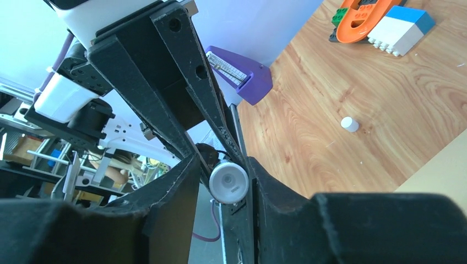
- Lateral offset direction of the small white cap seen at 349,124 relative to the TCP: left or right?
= right
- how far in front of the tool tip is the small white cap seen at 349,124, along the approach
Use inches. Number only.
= 6.8
